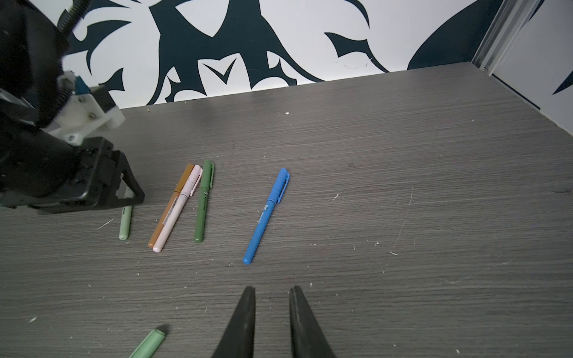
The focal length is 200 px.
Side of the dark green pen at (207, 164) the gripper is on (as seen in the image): right
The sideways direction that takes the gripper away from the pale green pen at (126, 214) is right.
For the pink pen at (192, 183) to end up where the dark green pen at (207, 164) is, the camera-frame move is 1.9 centimetres to the right, 2.9 centimetres up and 1.9 centimetres forward.
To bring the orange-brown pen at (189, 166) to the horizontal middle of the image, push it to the right.
